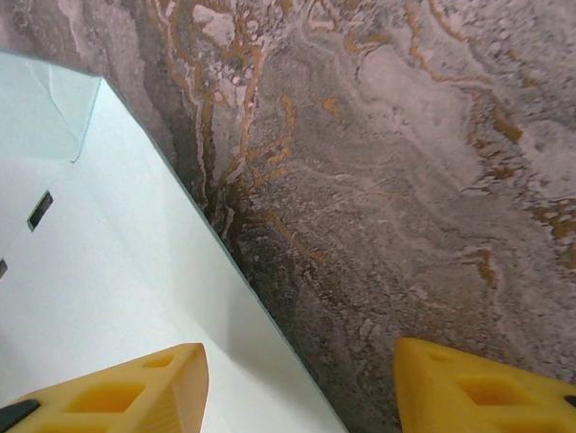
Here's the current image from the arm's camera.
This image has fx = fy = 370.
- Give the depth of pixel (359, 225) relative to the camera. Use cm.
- The camera is 9.6 cm from pixel (359, 225).
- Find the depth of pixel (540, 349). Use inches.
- I'd estimate 3.2 in.
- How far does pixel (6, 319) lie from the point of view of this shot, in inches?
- It's about 6.4 in away.
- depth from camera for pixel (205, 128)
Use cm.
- I'd say 11.2 cm.
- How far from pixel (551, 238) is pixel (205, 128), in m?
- They're about 0.093 m apart.
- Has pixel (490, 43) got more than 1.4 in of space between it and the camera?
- Yes
